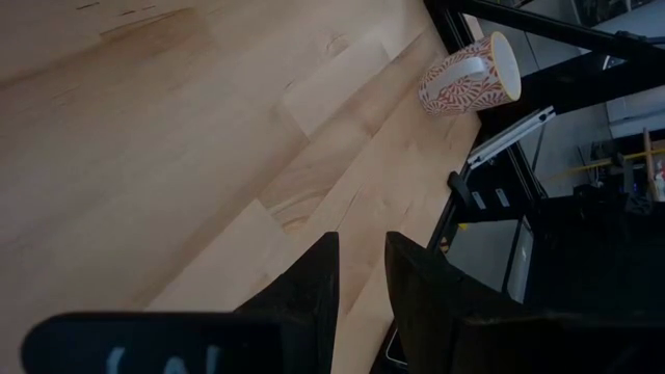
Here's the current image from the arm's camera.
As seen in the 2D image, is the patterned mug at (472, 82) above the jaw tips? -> yes
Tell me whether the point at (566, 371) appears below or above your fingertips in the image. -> below
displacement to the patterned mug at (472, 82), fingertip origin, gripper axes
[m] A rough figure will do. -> 0.15 right, then 0.04 up, then 0.32 forward
